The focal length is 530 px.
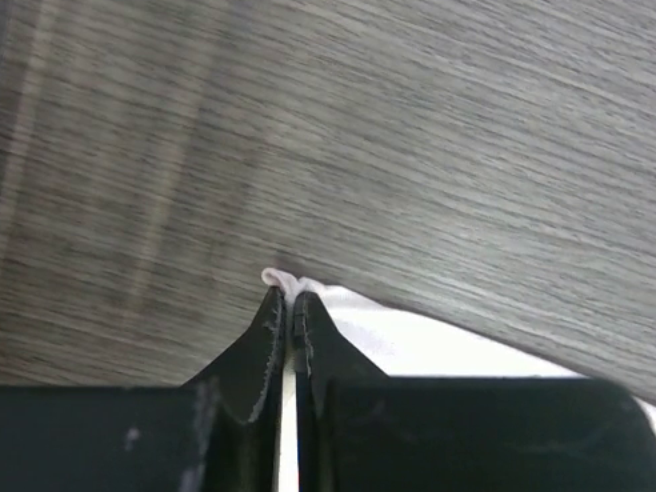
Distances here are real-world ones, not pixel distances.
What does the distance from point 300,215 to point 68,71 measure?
72 millimetres

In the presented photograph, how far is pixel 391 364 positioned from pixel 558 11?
0.11 meters

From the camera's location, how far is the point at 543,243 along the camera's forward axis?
161mm

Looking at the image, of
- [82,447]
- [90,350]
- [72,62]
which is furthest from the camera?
[90,350]

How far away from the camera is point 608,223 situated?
16.1 cm

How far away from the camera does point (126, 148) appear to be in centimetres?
13.9

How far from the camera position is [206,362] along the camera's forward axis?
15.8 centimetres

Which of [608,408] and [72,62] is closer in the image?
[608,408]

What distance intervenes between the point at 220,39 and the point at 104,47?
3.0 cm

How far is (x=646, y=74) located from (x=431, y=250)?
0.08m

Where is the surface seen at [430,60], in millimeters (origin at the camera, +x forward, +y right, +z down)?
(143, 28, -51)

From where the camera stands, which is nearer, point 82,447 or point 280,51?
point 82,447

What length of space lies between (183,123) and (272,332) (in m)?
0.07

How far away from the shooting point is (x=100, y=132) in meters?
0.14

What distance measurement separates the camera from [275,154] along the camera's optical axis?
0.474 feet

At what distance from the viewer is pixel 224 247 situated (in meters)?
0.15

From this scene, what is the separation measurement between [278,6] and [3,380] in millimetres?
134

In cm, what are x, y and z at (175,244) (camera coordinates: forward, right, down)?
(14.8, -4.4, 0.0)

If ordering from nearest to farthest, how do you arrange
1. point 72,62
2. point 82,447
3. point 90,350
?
point 82,447 < point 72,62 < point 90,350

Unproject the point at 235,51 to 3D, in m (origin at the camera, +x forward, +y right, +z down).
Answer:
(0.136, -0.025, -0.051)

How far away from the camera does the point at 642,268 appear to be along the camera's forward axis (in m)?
0.17

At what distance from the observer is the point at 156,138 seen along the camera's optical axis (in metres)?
0.14

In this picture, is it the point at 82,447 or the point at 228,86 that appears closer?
the point at 82,447
